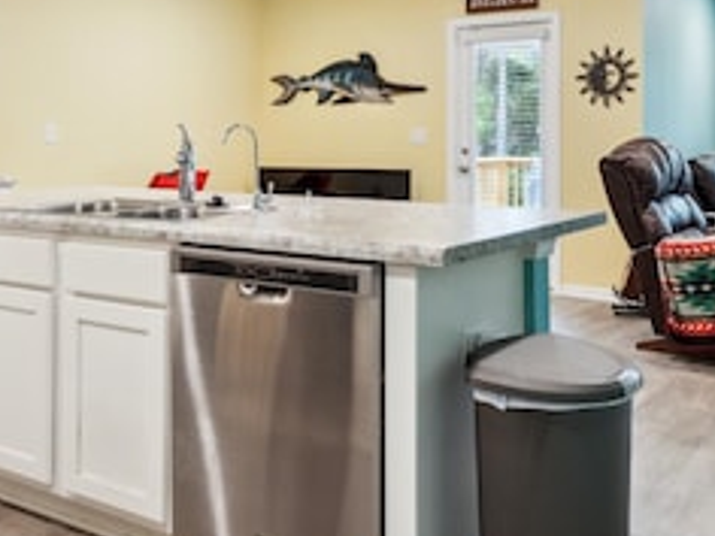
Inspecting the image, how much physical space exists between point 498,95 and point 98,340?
4.98 m

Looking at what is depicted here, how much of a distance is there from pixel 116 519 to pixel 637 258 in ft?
11.1

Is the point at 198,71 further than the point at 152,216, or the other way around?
the point at 198,71

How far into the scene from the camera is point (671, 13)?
22.0 ft

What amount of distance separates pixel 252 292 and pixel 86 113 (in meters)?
4.46

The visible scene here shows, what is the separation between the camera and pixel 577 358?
2085mm

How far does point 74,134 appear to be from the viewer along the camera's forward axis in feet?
20.1

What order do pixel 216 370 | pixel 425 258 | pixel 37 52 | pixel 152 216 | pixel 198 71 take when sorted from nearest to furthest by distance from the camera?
pixel 425 258, pixel 216 370, pixel 152 216, pixel 37 52, pixel 198 71

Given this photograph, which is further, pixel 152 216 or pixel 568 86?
pixel 568 86

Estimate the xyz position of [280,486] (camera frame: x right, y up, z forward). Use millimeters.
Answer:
(-190, -509, 2243)

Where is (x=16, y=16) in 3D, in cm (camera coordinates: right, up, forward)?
(-220, 162, 562)

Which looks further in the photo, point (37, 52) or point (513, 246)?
point (37, 52)

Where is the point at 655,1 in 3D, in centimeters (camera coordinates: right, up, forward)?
(209, 189, 635)

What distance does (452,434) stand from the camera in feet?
7.13

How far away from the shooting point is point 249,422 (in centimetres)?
226

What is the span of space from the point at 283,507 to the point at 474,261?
74 centimetres

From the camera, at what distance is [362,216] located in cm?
258

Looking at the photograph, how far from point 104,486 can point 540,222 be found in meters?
1.40

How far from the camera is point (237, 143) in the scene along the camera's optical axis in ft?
25.5

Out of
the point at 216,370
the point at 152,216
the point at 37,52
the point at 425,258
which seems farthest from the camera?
the point at 37,52

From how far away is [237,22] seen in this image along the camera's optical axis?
24.8ft

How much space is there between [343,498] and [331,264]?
1.73 feet

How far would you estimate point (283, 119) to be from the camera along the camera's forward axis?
308 inches
